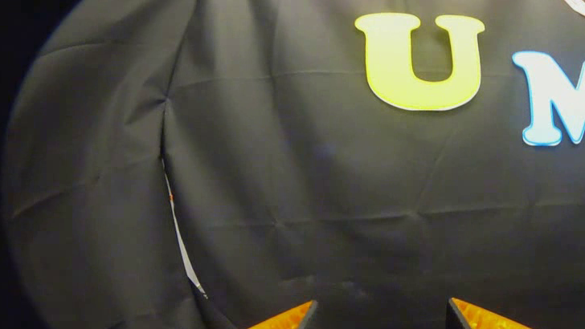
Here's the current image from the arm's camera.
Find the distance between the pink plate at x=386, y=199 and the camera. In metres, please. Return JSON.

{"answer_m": null}

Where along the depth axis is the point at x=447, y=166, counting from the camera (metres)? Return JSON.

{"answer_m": 0.518}

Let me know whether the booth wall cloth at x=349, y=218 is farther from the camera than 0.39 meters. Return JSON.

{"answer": true}

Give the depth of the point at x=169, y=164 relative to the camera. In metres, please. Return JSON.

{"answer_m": 0.598}

